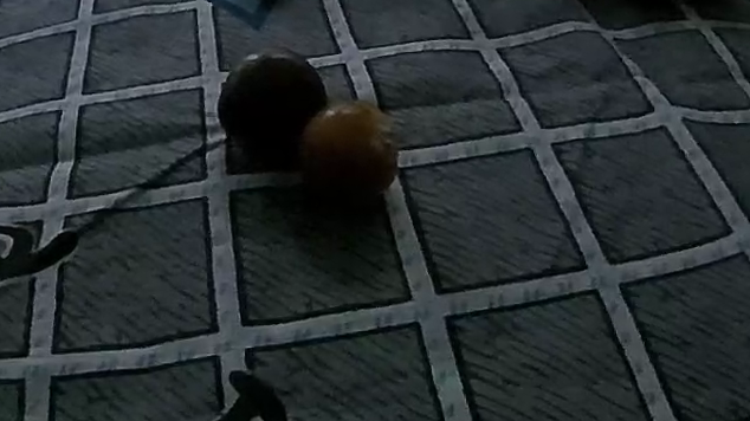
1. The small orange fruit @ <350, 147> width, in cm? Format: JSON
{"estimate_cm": 2.1}
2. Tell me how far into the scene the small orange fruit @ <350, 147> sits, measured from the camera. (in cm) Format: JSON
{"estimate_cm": 15.0}
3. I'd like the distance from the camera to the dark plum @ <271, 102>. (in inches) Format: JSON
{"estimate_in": 6.3}
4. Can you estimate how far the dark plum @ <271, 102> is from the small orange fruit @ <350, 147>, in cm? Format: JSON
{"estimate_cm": 2.3}
